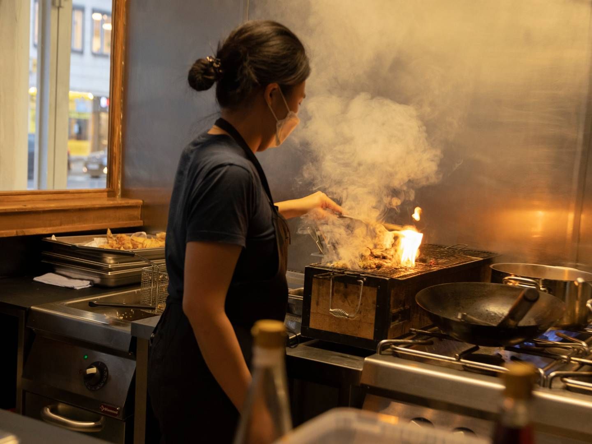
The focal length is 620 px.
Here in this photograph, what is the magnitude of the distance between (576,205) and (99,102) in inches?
93.9

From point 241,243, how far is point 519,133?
1408mm

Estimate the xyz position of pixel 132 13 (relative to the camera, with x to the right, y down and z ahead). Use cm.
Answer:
(-86, -109, 327)

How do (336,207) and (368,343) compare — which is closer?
(368,343)

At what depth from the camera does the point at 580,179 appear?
86.9 inches

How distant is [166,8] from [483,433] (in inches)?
99.2

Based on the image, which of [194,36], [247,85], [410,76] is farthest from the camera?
[194,36]

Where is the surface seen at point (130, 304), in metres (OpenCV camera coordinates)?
(-0.67, 0.33, 2.54)

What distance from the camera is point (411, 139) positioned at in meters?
2.48

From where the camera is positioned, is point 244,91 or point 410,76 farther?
point 410,76

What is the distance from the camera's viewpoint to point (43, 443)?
0.95 metres

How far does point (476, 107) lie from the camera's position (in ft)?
7.84

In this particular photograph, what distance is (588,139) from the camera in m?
2.18

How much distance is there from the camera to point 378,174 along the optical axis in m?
2.51

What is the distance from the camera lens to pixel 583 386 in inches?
58.9

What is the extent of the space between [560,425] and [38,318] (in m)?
1.80

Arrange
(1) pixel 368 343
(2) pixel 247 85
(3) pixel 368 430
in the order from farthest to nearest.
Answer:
1. (1) pixel 368 343
2. (2) pixel 247 85
3. (3) pixel 368 430

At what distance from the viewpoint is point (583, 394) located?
149 cm

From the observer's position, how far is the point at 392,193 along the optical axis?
2.52m

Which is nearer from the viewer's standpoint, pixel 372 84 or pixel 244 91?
pixel 244 91

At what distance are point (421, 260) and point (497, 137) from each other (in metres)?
0.64

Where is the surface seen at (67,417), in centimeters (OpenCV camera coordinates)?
(-84, 72, 230)

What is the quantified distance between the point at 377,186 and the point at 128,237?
122 centimetres
